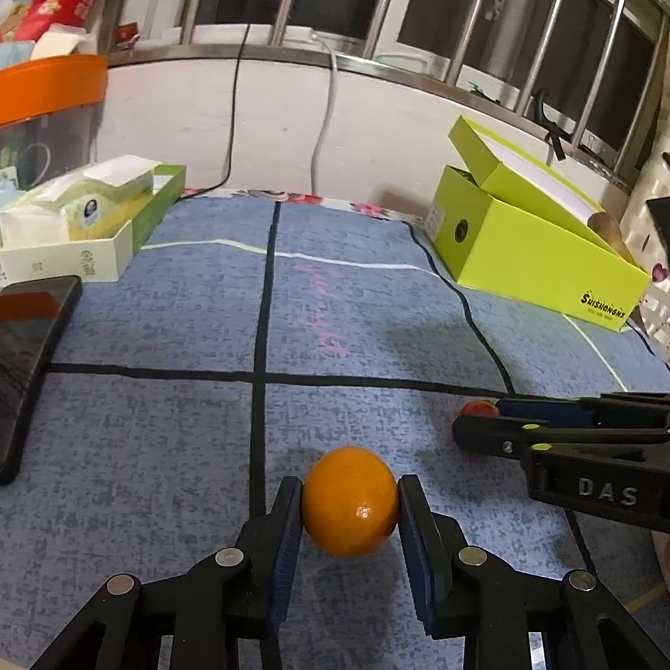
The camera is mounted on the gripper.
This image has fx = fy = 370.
Estimate how far from the lens the round orange fruit @ (351,508) is. ~10.1cm.
Give me the direct distance from the round orange fruit @ (351,508) to the lime-green box @ (507,227). ~30.6cm.
To grasp the round orange fruit @ (351,508), what opening width is needed? ~2.9cm.
What's the distance from my viewpoint to the lime-green box @ (507,227)? ~29.7cm.
